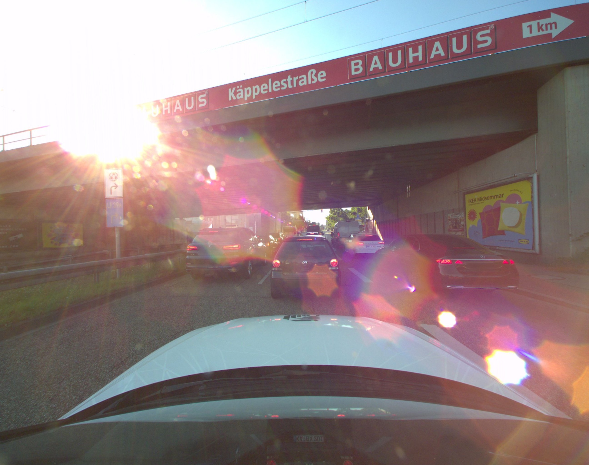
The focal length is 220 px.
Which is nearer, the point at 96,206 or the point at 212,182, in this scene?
the point at 212,182

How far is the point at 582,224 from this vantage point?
6630 mm

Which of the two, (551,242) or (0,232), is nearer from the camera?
(551,242)

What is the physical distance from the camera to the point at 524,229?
8.06 metres

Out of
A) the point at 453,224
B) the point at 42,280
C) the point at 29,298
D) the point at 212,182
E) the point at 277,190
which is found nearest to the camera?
the point at 42,280

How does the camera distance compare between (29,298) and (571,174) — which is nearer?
(29,298)

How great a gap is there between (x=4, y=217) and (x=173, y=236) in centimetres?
2162

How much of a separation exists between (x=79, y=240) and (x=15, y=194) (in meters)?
9.92

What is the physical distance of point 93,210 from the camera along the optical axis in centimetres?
2632

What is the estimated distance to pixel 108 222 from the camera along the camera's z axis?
2804 centimetres

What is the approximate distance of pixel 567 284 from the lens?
17.2 feet

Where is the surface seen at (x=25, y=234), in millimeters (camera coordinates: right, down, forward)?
(-24989, 293, 20179)

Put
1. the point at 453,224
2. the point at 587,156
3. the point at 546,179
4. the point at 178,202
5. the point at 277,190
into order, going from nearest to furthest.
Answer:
1. the point at 587,156
2. the point at 546,179
3. the point at 453,224
4. the point at 277,190
5. the point at 178,202

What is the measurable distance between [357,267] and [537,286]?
532 centimetres

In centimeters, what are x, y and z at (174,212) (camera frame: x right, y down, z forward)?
(-1819, -275, 3218)

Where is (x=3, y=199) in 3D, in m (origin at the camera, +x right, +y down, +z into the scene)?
(-23.89, -2.50, 17.83)

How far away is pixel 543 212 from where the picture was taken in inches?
293

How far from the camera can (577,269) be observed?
613cm

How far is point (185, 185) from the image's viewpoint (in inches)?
617

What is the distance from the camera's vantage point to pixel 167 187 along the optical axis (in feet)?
52.3

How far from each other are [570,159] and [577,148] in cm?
32

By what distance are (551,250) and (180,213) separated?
39110mm

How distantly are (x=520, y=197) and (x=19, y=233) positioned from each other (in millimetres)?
35145
